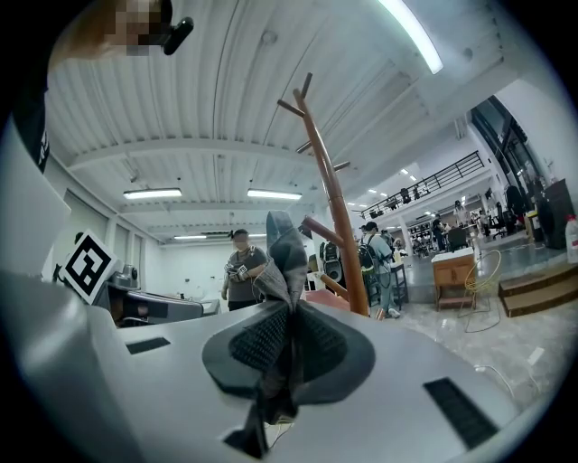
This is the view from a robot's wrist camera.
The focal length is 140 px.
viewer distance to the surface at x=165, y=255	4.71 m
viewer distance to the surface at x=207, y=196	3.47 m
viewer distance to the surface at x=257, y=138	2.09 m
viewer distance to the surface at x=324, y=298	1.54 m
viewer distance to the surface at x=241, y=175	3.01 m
